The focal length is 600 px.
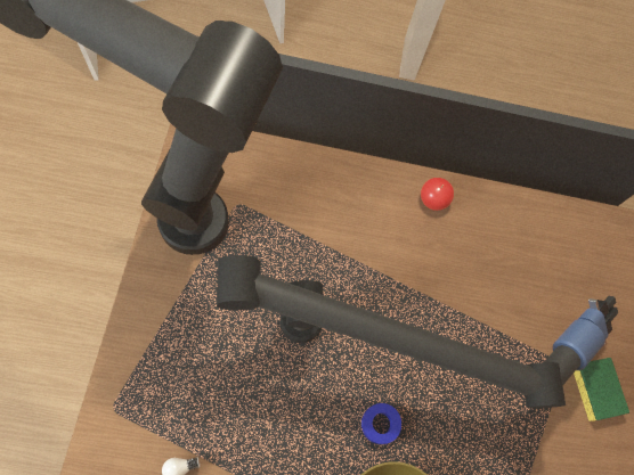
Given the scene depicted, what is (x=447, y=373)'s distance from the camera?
3.284ft

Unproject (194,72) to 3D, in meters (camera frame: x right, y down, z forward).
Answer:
(-0.115, -0.156, 0.578)

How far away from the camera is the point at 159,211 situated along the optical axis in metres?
0.905

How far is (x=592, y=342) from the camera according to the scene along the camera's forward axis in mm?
878

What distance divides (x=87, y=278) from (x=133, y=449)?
42.40 inches

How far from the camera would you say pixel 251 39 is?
1.948 ft

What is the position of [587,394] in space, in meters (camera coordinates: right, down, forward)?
(0.449, 0.261, 0.981)

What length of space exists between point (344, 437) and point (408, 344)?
0.247m

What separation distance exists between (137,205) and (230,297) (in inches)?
53.06

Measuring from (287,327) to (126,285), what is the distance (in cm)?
27.8

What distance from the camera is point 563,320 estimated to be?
1.049m

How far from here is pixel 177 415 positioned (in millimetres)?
949

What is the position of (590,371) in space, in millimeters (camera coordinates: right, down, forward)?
(458, 226, 990)

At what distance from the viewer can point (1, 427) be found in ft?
5.698

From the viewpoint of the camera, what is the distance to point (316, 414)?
0.964 metres

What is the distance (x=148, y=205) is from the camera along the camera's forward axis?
2.946ft
